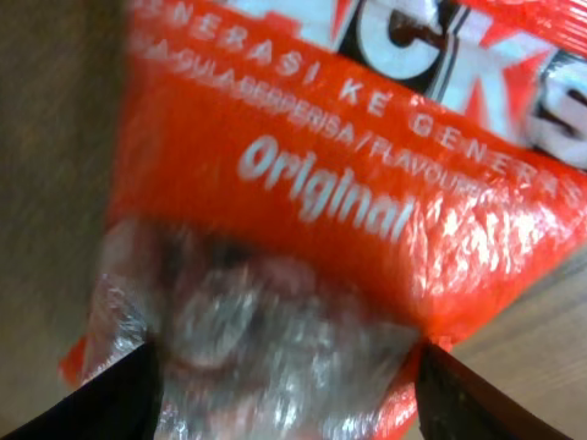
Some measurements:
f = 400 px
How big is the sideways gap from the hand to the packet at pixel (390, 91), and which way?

It's 2.2cm right.

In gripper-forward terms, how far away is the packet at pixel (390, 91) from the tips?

1.8cm.

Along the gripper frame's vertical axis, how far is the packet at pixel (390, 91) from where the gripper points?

You'd move 6.1cm up.

